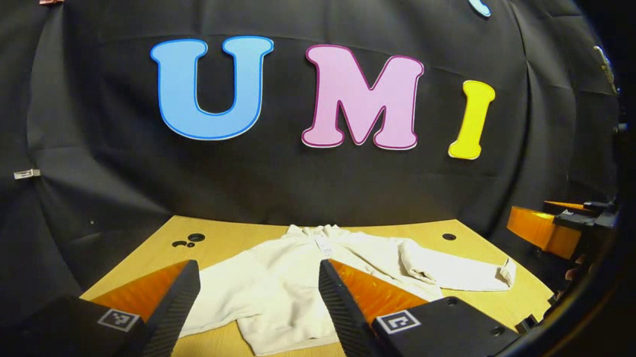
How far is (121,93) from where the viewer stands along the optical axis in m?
0.504

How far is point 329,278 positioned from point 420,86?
2.235 ft

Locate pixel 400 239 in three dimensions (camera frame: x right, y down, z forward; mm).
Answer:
(273, 222, 737)

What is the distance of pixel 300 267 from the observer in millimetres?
576

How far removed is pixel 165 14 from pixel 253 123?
0.465 meters

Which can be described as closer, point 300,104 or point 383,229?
point 300,104

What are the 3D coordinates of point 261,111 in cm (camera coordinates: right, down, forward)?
(-14.4, -19.9, 60.2)

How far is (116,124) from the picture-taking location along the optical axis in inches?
21.34

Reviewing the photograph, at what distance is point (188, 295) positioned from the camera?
4.45 inches

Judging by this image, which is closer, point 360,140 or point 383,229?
point 360,140

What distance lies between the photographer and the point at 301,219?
782 millimetres

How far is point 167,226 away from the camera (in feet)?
2.211

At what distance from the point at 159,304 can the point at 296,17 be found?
27.59 inches

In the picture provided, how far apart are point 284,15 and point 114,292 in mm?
705

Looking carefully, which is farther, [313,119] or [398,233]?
[398,233]

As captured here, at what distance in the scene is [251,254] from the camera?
2.008 feet

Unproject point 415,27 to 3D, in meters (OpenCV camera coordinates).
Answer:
(0.322, -0.478, 0.545)

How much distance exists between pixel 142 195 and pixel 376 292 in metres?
0.834

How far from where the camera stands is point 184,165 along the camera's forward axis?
644 millimetres

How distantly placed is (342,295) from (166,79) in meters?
0.684

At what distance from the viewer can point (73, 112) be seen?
1.514 ft
